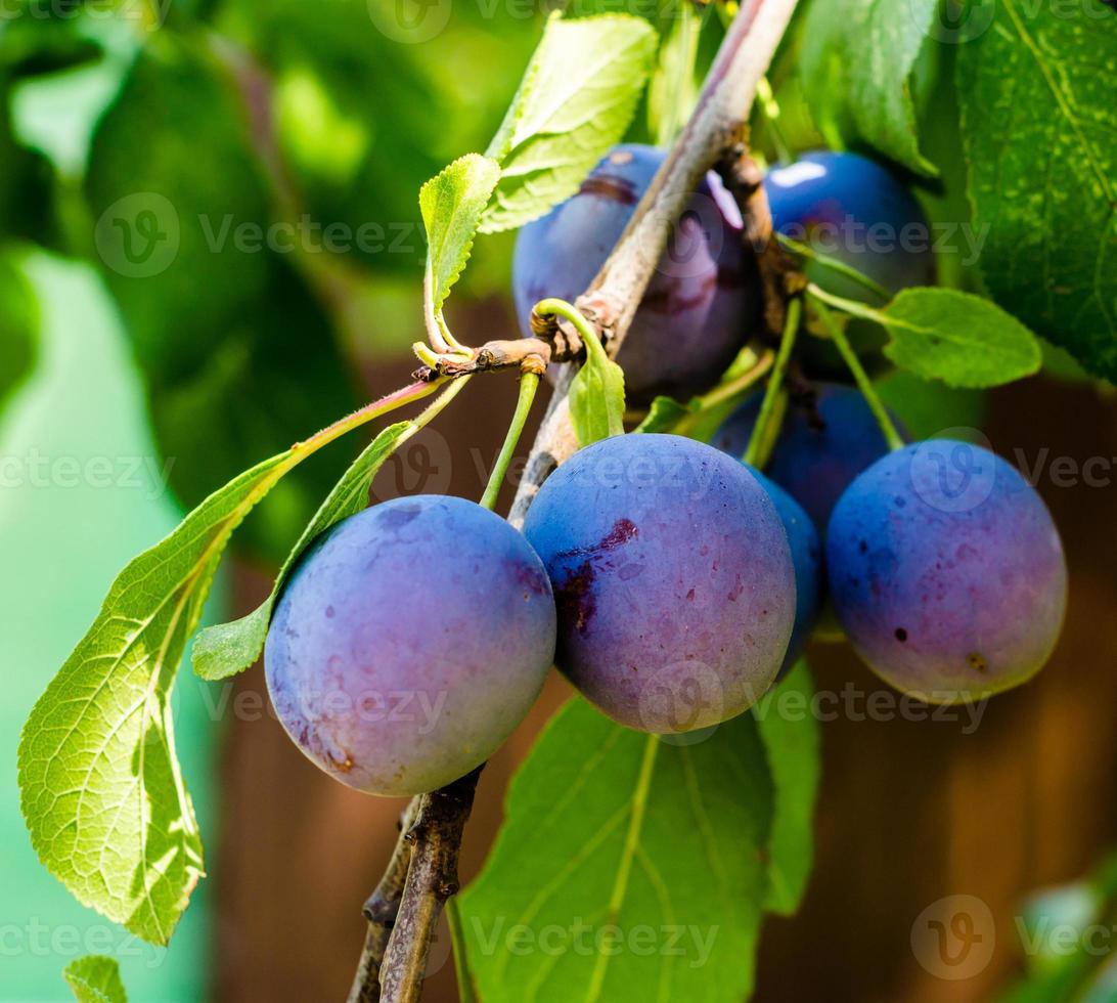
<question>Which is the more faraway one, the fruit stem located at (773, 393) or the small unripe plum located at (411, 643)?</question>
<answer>For the fruit stem located at (773, 393) versus the small unripe plum located at (411, 643), the deeper object is the fruit stem.</answer>
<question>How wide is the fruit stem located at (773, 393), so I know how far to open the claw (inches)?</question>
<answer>The width across the fruit stem located at (773, 393) works out to 0.1 in.</answer>
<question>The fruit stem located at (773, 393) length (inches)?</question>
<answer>Taking its longest dimension, the fruit stem located at (773, 393) measures about 1.1 in.</answer>
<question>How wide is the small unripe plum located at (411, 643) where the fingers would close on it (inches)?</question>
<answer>To grasp the small unripe plum located at (411, 643), the gripper must open about 1.5 in.</answer>
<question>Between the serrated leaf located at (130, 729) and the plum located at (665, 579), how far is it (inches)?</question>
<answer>The plum located at (665, 579) and the serrated leaf located at (130, 729) sit about 3.1 in from each other.</answer>
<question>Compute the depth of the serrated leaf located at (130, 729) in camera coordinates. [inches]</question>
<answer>The estimated depth of the serrated leaf located at (130, 729) from the camera is 10.1 in.</answer>
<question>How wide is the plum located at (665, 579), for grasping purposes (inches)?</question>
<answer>In reality, the plum located at (665, 579) is 1.5 in wide.</answer>
